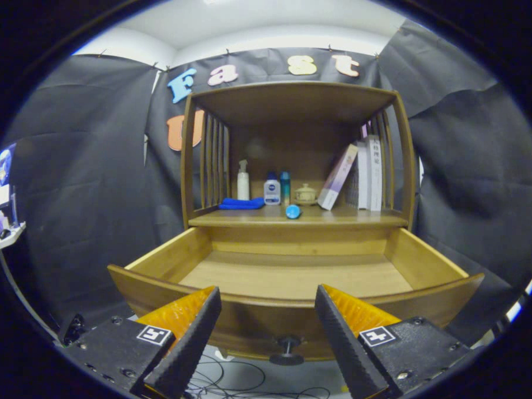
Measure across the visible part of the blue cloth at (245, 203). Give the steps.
True size ≈ 14.5 cm
Edge pixels: (220, 204), (264, 203)
Size in the image = √((264 - 220)² + (204 - 203)²) = 44 px
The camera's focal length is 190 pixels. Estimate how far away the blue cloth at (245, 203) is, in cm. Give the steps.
Depth = focal length × true size / size in the image = 190 × 14.5 / 44 = 62.6 cm
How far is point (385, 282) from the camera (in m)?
0.317
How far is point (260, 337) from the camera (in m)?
0.170
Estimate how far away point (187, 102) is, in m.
0.365
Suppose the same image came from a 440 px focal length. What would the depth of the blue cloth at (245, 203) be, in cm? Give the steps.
Depth = focal length × true size / size in the image = 440 × 14.5 / 44 = 145.0 cm
